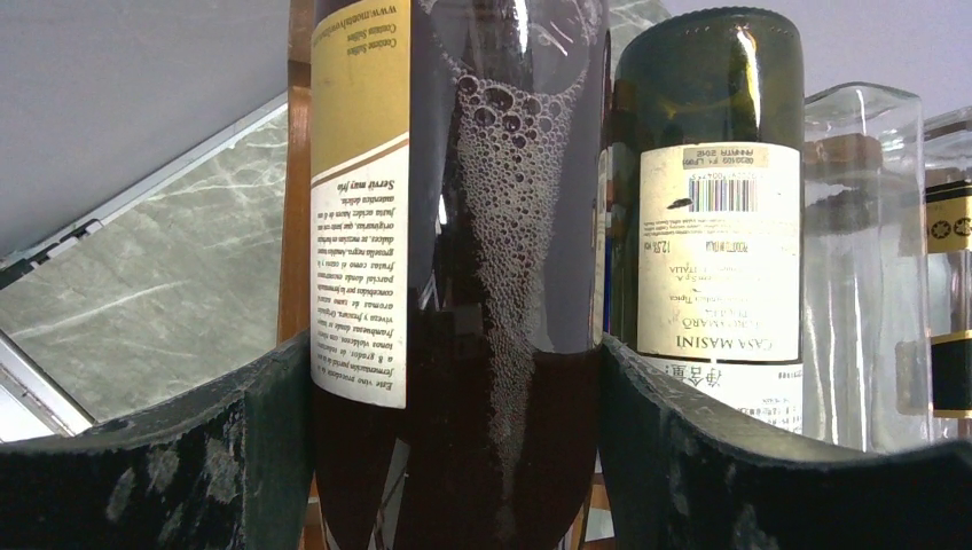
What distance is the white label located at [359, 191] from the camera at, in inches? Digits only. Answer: 4.0
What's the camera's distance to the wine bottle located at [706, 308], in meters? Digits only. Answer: 0.175
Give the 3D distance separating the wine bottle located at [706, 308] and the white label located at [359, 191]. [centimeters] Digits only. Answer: 13.1
